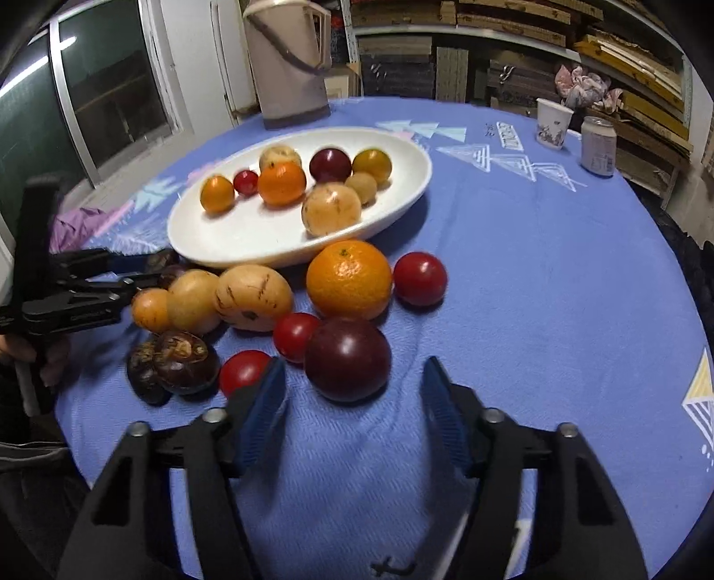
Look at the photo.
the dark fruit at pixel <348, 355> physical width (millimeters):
38
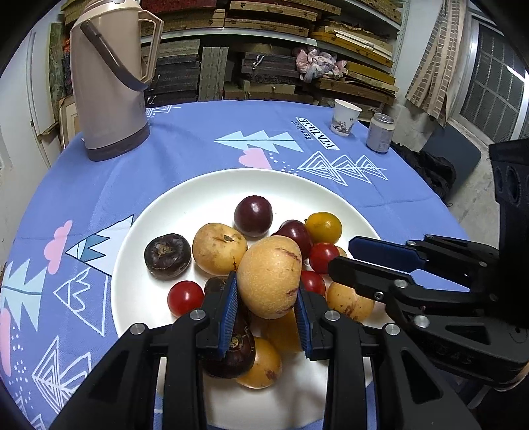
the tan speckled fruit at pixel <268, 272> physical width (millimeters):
31
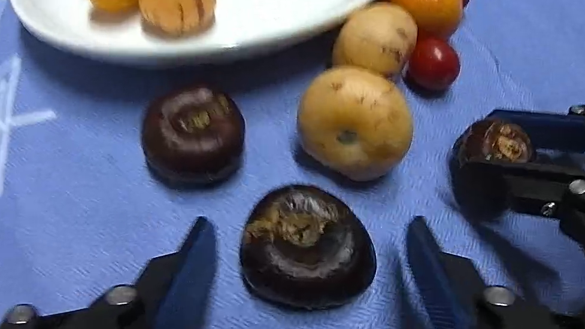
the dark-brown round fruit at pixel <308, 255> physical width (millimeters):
44
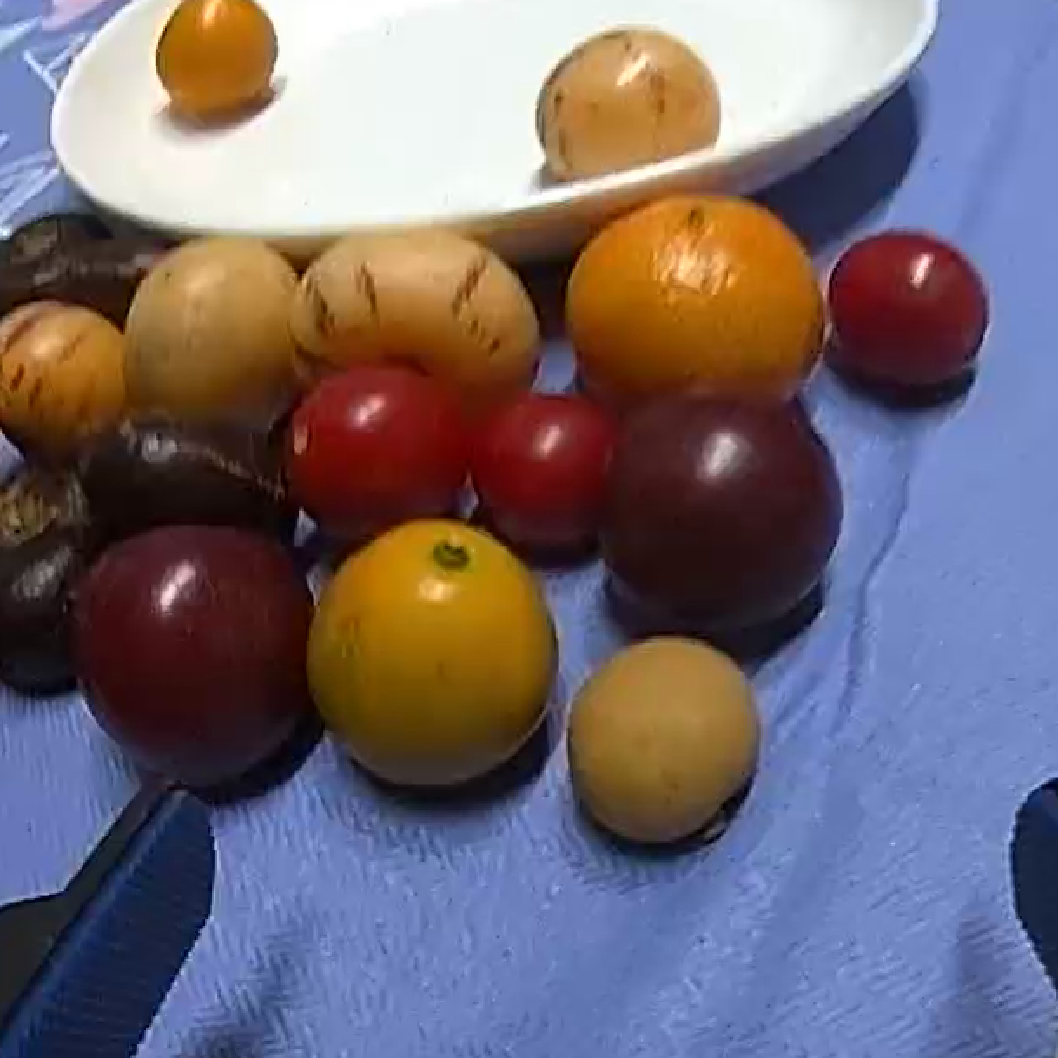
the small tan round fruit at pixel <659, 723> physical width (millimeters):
26
